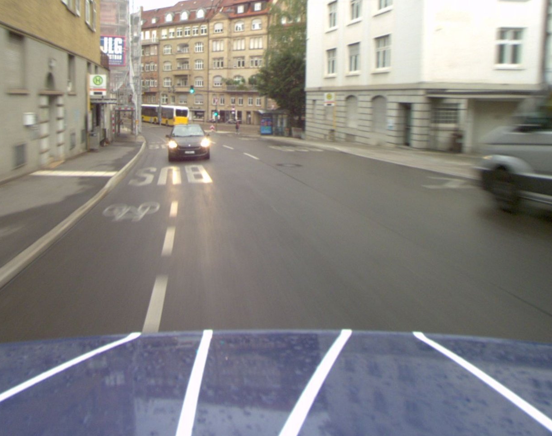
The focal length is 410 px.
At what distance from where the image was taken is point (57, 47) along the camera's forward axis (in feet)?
38.2

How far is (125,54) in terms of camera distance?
103 ft

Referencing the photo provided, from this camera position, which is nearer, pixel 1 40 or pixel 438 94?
pixel 1 40

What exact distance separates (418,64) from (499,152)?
14.8 m

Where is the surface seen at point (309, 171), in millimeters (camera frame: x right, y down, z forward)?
(927, -1469, 12987)

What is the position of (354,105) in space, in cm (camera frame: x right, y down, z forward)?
(506, -753, 2764)

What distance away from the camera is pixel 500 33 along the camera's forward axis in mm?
20605

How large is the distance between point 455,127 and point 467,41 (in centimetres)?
418

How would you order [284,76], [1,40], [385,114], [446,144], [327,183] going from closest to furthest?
[1,40], [327,183], [446,144], [385,114], [284,76]

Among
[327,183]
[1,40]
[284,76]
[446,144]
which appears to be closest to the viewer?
[1,40]

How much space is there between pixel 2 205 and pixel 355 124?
2384 cm

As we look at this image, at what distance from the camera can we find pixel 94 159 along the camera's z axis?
1484 centimetres

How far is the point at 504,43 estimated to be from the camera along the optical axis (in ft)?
68.7

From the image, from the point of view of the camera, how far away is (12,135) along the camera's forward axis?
347 inches

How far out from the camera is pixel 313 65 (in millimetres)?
32781

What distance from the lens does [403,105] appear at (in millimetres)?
22619

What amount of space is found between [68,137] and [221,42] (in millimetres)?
66290

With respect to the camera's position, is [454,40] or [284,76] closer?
[454,40]

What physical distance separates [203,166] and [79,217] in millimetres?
7856

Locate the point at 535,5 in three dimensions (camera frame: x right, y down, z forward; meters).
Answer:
(12.53, -10.46, 20.64)

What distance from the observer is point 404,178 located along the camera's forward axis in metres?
12.1

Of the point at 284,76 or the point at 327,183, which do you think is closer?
the point at 327,183

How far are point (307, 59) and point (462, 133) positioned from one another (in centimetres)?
1677
